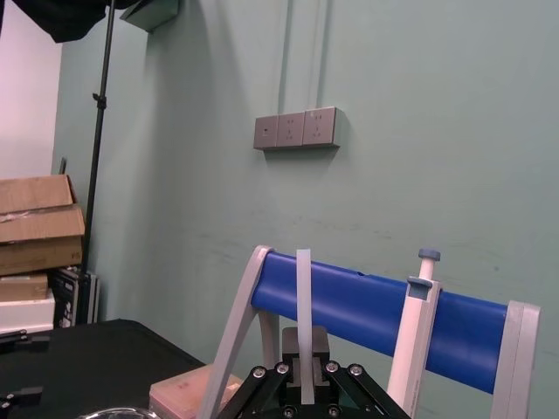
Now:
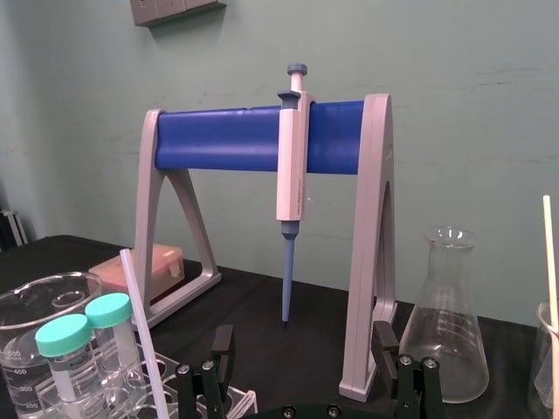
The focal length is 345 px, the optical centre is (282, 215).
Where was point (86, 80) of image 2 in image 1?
[197, 181]
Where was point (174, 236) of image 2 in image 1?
hidden
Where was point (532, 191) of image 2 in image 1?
out of view
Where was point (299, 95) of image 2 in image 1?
[430, 285]
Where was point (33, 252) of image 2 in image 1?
[103, 336]
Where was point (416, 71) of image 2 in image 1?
[535, 246]
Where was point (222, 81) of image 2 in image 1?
[320, 210]
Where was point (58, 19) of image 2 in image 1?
[191, 131]
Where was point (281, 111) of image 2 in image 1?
[408, 297]
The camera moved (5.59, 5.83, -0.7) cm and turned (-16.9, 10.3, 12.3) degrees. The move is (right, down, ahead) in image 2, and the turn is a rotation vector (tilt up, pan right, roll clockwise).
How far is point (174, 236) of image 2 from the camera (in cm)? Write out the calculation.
Same point in image 1: hidden, so can't triangulate
Depth ≈ 107.7 cm
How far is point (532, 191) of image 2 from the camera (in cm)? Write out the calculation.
Same point in image 1: out of view, so can't triangulate
Depth ≈ 57.1 cm
